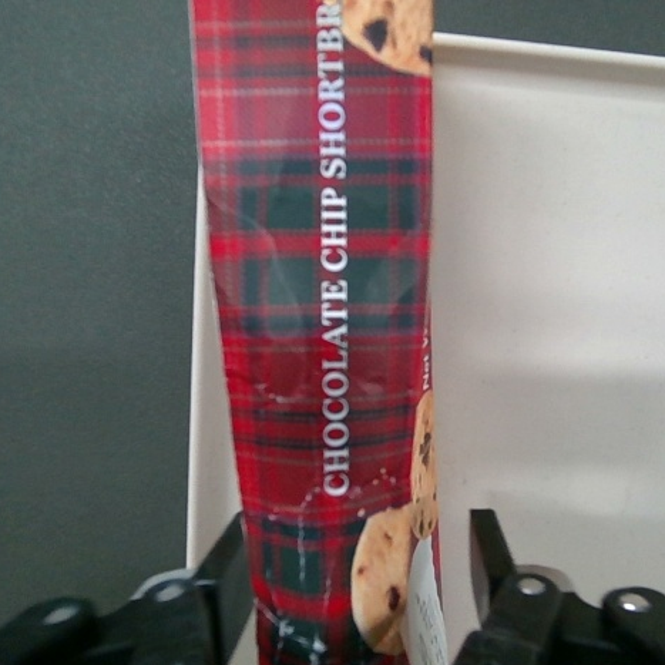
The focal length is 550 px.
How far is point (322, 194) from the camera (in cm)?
9.0
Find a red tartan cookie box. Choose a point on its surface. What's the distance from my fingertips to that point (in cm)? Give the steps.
Where the fingertips would meet: pixel (360, 526), depth ≈ 16.3 cm
Red tartan cookie box: pixel (321, 326), depth ≈ 9.0 cm
Ahead = object depth − fingertip depth = 9.0 − 16.3 = -7.3 cm
Right of the fingertips ≈ -0.1 cm
Down from the fingertips ≈ -5.6 cm
Total distance = √(ahead² + right² + down²) = √((-7.3)² + (-0.1)² + (-5.6)²) = 9.2 cm
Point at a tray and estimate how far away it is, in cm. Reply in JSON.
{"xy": [627, 284], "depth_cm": 18.8}
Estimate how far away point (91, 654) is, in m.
0.102
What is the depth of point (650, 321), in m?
0.190
